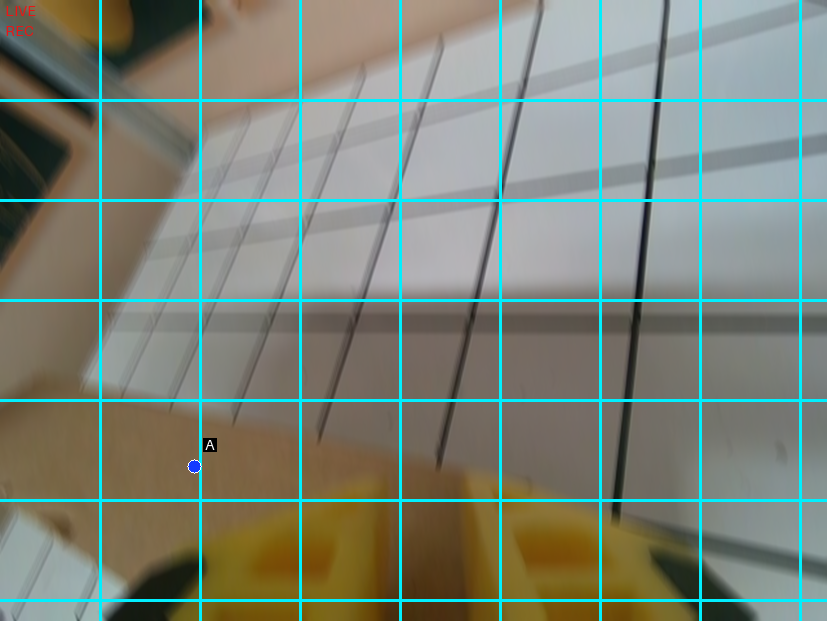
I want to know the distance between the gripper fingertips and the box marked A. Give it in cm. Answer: 10.3
